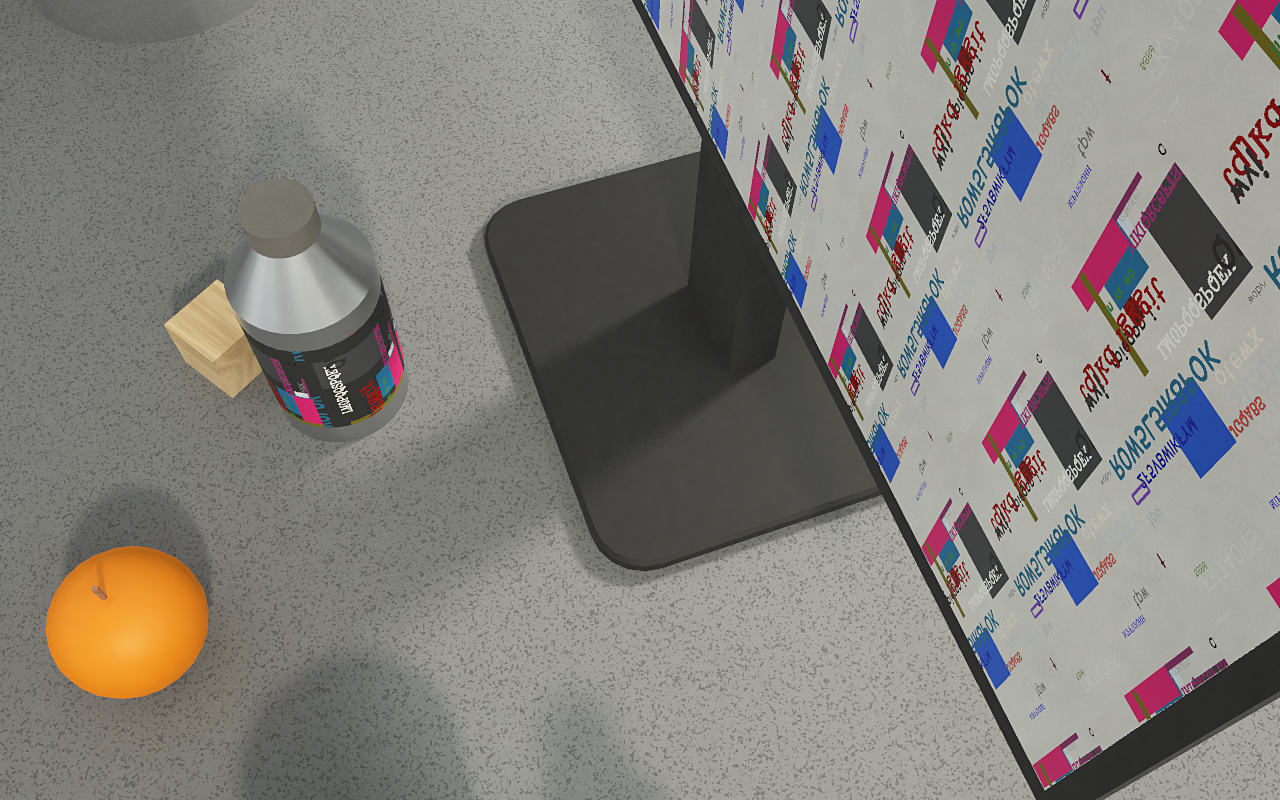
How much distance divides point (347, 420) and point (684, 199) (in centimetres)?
21.4

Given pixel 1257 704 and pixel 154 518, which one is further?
pixel 154 518

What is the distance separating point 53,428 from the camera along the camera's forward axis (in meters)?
0.581

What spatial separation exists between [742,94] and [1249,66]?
0.246 m

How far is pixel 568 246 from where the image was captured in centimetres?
62.8

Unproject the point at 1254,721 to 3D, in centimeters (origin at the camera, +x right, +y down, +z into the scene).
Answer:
(26.6, 13.9, 52.3)

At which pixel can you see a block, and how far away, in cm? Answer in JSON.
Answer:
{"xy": [214, 340], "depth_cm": 56.8}

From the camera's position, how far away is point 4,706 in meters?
0.515

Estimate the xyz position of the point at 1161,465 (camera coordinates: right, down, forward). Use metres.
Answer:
(0.108, 0.014, 0.251)

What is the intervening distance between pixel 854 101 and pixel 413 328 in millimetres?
328

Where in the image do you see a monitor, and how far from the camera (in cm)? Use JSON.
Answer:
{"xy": [960, 332], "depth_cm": 32.0}

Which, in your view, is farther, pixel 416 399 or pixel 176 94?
pixel 176 94

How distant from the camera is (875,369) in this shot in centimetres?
38.4

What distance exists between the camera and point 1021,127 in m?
0.264

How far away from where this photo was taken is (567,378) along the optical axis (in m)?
0.589

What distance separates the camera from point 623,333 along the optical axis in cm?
60.3

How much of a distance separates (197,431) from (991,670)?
392mm

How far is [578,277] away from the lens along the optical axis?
0.619 metres

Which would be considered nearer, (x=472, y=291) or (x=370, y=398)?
(x=370, y=398)
